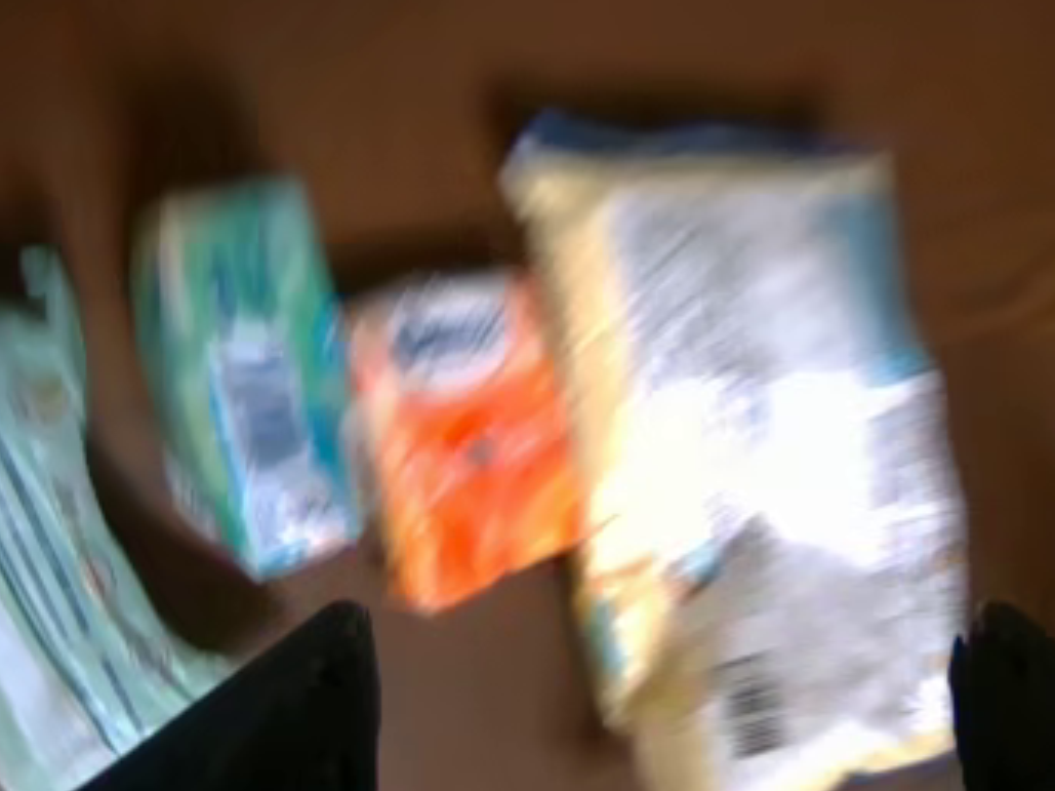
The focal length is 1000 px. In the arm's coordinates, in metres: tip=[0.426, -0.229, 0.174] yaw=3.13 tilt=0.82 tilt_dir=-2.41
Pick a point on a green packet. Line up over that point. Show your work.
Green packet: pixel (232, 278)
Going straight down, the gripper lands at: (254, 508)
Error right in the picture ~ -0.006 m
Error up in the picture ~ 0.045 m
Picture right, in the arm's axes = (cos(yaw), sin(yaw)) = (cos(3.13), sin(3.13)) = (-1.000, 0.012)
Picture up, in the arm's axes = (-sin(yaw), cos(yaw)) = (-0.012, -1.000)
Move = error right * picture right + error up * picture up = -0.006 * (-1.000, 0.012) + 0.045 * (-0.012, -1.000) = (0.005, -0.045) m
New position = tip + move = (0.426, -0.229) + (0.005, -0.045) = (0.431, -0.274) m
Length of the move = sqrt(0.005**2 + (-0.045)**2) = 0.045 m
Already lined up (within 0.02 m)? 0.045 >= 0.02, so no
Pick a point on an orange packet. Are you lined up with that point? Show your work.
Orange packet: pixel (450, 352)
Going straight down, the gripper lands at: (254, 508)
Error right in the picture ~ 0.052 m
Error up in the picture ~ 0.032 m
Picture right, in the arm's axes = (cos(yaw), sin(yaw)) = (cos(3.13), sin(3.13)) = (-1.000, 0.012)
Picture up, in the arm's axes = (-sin(yaw), cos(yaw)) = (-0.012, -1.000)
Move = error right * picture right + error up * picture up = 0.052 * (-1.000, 0.012) + 0.032 * (-0.012, -1.000) = (-0.052, -0.031) m
New position = tip + move = (0.426, -0.229) + (-0.052, -0.031) = (0.374, -0.260) m
Length of the move = sqrt((-0.052)**2 + (-0.031)**2) = 0.061 m
Lined up (within 0.02 m)? 0.061 >= 0.02, so no
